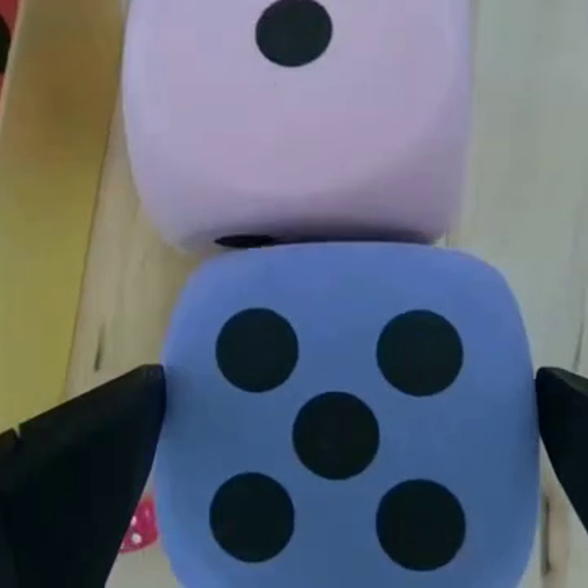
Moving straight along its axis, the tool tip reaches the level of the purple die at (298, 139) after 0.8 inches.
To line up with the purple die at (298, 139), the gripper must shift left.
